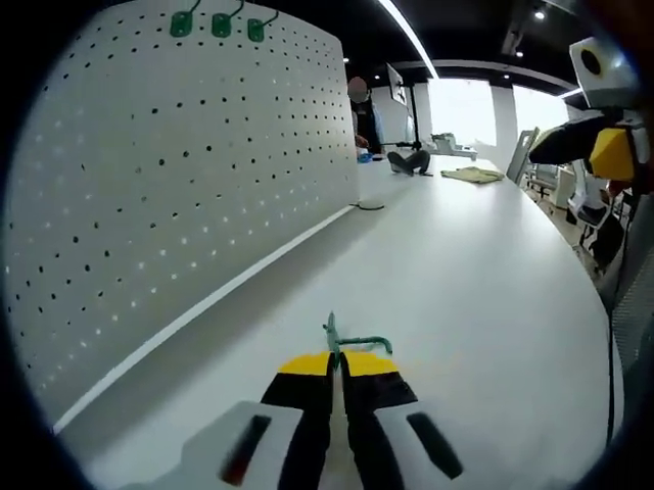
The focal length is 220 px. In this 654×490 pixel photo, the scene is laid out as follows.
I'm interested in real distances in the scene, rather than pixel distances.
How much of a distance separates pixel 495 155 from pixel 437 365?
5706 mm

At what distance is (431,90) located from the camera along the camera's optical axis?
12.484 feet

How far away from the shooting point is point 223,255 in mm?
209

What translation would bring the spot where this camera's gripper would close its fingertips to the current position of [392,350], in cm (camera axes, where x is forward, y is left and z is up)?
(1.0, -4.3, -1.9)

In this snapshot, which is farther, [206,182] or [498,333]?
[206,182]

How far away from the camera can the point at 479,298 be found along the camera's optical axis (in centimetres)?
15.9

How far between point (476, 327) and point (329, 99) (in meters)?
0.374

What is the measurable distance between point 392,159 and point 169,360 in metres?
0.783

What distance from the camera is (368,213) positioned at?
384 mm

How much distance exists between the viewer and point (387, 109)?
4.442 meters

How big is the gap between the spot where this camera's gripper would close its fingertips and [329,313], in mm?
52

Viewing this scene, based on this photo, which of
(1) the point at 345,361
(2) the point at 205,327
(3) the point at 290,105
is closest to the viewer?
(1) the point at 345,361

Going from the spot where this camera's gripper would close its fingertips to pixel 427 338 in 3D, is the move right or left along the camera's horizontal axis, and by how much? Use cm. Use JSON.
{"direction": "right", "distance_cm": 7.1}

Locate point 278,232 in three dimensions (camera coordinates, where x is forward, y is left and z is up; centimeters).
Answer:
(27.2, 7.2, 2.3)

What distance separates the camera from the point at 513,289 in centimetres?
15.6

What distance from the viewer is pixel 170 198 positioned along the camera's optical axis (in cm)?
14.7

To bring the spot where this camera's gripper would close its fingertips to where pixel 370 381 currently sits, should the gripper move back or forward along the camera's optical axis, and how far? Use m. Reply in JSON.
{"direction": "back", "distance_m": 0.055}

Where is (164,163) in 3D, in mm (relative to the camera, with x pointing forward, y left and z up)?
(133, 149, 76)

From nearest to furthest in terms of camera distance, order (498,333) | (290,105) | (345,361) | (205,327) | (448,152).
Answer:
(345,361) → (498,333) → (205,327) → (290,105) → (448,152)

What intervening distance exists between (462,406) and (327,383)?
0.291 feet

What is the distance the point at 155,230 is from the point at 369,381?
19.6cm

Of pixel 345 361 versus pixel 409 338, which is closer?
pixel 345 361

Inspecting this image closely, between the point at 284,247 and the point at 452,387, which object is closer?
the point at 452,387

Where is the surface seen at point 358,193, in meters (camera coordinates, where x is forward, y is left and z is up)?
(0.435, -0.050, 0.118)

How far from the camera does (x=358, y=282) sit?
0.210m

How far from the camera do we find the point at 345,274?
0.226 metres

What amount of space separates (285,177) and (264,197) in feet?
0.142
